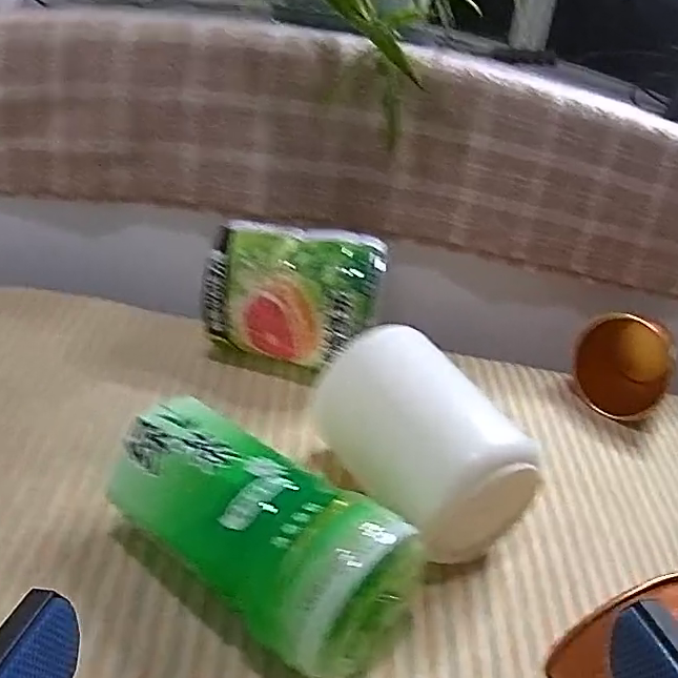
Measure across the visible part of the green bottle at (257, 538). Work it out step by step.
True size ≈ 5.6 cm
Endpoints: (222, 601), (299, 465)
Apparent size = √((299 − 222)² + (601 − 465)²) = 156 px
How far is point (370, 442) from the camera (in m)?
0.283
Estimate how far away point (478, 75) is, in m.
0.381
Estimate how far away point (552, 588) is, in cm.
29.0
